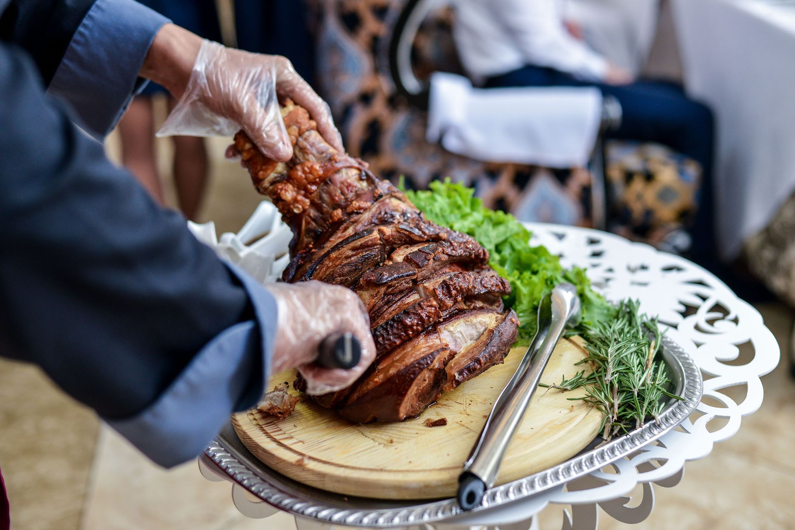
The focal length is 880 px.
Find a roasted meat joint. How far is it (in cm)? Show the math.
Pixel: (387, 275)
Edge pixels: (282, 106), (463, 380)
Size in pixels = √((463 - 282)² + (380 - 106)²) = 328 px
Physical size ≈ 30.7 cm
Depth = focal length · physical size / size in pixels = 880 · 30.7 / 328 = 82.4 cm
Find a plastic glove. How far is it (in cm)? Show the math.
Pixel: (245, 100)
Edge pixels: (184, 90), (331, 114)
Size in pixels = √((331 - 184)² + (114 - 90)²) = 149 px
Physical size ≈ 15.0 cm
Depth = focal length · physical size / size in pixels = 880 · 15.0 / 149 = 88.6 cm
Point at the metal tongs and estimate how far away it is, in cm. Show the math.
Pixel: (516, 396)
Edge pixels: (461, 507), (571, 284)
Size in pixels = √((571 - 461)² + (507 - 284)²) = 249 px
Physical size ≈ 21.0 cm
Depth = focal length · physical size / size in pixels = 880 · 21.0 / 249 = 74.2 cm
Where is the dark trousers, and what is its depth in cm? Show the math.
Pixel: (649, 125)
Edge pixels: (526, 66), (711, 174)
Size in pixels = √((711 - 526)² + (174 - 66)²) = 214 px
Physical size ≈ 42.5 cm
Depth = focal length · physical size / size in pixels = 880 · 42.5 / 214 = 174.8 cm
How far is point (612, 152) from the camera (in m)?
1.753
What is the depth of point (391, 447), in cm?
73.8
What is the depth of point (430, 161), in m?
1.811
